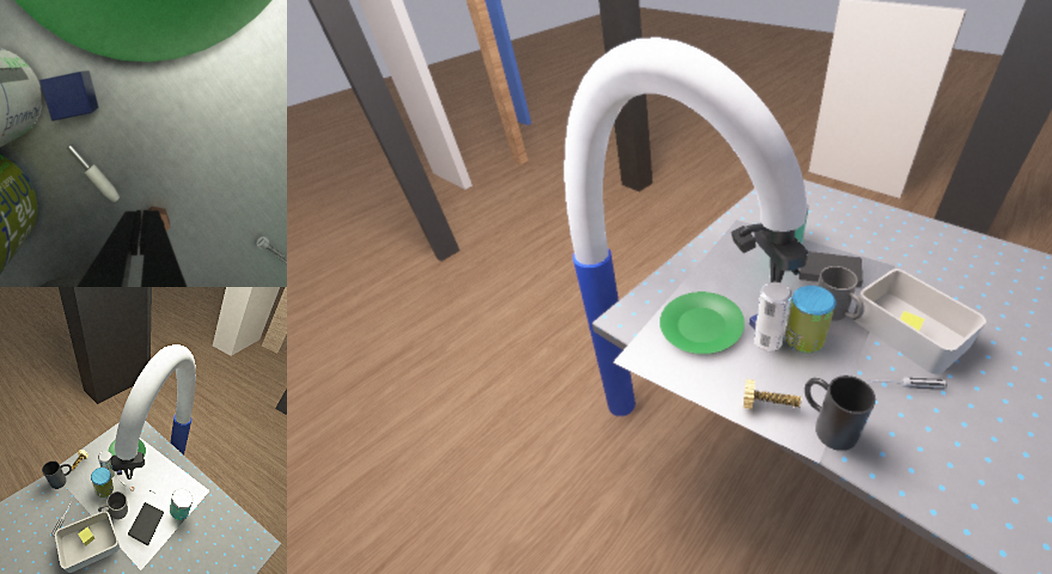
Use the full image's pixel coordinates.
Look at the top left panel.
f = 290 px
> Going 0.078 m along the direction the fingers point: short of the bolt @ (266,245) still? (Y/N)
N
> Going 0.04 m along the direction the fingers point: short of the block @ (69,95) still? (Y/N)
N
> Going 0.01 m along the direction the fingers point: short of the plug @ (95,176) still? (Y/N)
Y
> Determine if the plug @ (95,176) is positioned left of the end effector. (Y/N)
Y
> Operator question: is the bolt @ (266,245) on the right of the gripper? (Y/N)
Y
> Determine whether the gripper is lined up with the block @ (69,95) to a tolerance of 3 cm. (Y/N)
N
